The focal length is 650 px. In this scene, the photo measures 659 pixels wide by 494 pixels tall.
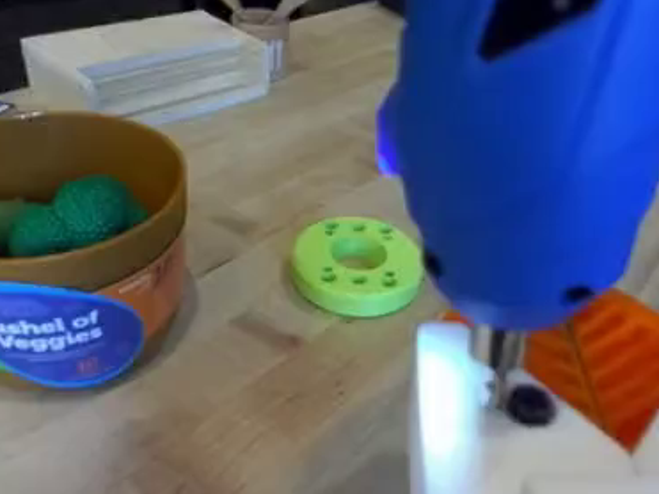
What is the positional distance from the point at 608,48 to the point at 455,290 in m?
0.059

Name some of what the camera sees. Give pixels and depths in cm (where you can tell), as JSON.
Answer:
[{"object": "dark screw", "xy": [530, 404]}, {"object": "tan bucket", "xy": [32, 246], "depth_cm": 30.2}, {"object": "white holder", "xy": [603, 477]}]

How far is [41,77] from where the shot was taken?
1.940 ft

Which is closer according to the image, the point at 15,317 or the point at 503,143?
the point at 503,143

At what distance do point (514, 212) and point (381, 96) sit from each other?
58.8 cm

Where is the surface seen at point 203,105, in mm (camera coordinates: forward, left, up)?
(625, 118, 133)

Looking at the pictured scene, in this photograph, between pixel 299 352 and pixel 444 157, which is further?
pixel 299 352

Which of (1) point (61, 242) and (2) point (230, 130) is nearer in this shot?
(1) point (61, 242)

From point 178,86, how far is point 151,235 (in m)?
0.335

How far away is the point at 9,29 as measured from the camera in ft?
9.195

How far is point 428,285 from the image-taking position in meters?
0.448

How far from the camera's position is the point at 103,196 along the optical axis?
320 millimetres

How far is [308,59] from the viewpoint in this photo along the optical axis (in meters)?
0.755

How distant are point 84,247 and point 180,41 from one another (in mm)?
386

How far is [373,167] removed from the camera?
0.568 m

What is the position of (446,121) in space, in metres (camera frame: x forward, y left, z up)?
(0.124, -0.023, 0.024)

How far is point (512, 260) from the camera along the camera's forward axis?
0.130 m

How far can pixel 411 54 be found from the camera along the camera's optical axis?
0.127m
